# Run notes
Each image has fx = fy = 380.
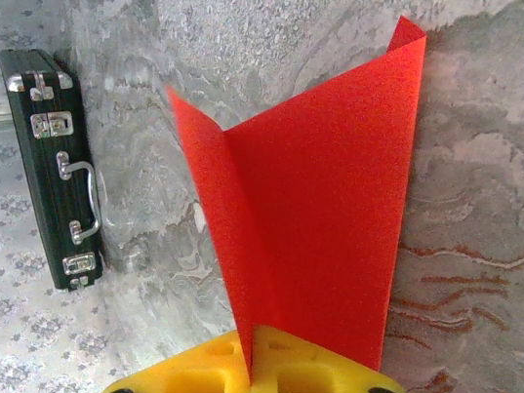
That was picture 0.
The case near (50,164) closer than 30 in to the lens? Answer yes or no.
yes
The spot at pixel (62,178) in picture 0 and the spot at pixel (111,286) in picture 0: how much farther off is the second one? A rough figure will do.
around 4 in
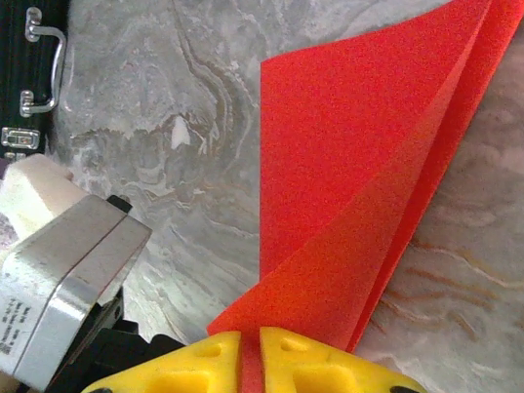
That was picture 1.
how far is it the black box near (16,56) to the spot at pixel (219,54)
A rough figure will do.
around 13 in
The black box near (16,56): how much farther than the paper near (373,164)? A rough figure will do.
around 11 in
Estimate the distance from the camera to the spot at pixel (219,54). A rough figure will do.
around 7 in
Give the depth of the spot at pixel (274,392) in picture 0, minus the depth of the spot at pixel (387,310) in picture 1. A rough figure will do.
-2 in
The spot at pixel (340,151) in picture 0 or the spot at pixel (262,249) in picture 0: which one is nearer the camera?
the spot at pixel (340,151) in picture 0
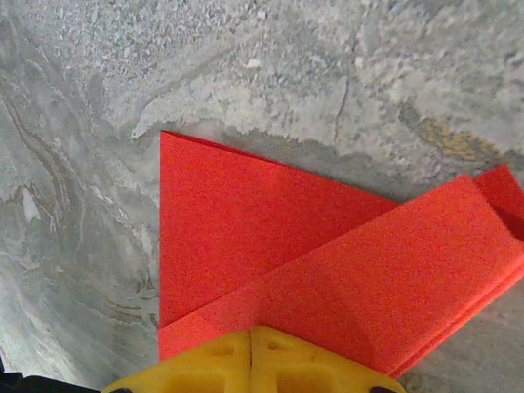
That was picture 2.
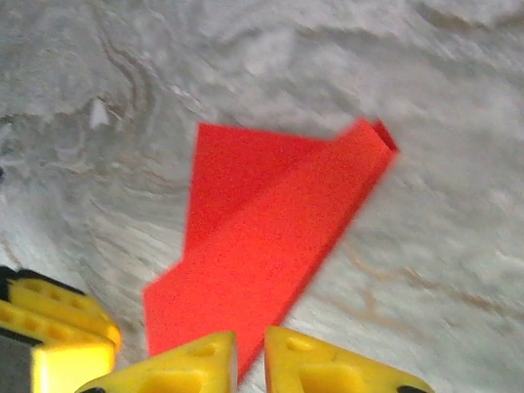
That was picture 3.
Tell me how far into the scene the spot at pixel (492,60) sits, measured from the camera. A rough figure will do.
around 4 in
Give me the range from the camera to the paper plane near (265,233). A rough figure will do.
around 6 in
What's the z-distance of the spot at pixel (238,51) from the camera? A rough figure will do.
around 6 in
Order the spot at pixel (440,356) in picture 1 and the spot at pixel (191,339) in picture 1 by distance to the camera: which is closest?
the spot at pixel (440,356) in picture 1
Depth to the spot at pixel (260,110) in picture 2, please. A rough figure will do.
around 3 in
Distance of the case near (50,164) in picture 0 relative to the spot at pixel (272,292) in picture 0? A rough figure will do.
around 16 in
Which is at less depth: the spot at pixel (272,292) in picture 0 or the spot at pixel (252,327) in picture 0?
the spot at pixel (252,327) in picture 0
